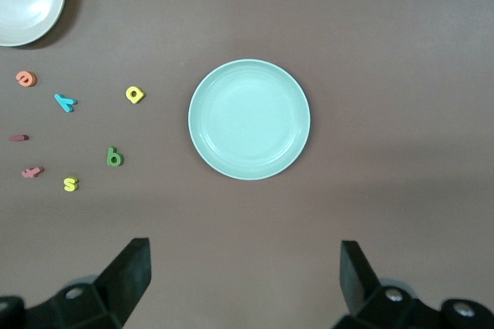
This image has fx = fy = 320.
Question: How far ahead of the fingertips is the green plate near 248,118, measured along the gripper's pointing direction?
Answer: It's 39.1 centimetres.

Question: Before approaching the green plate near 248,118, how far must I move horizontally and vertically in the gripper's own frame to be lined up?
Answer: The gripper should go 2.1 centimetres to the left and 3.5 centimetres up.

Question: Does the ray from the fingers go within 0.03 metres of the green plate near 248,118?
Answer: No.

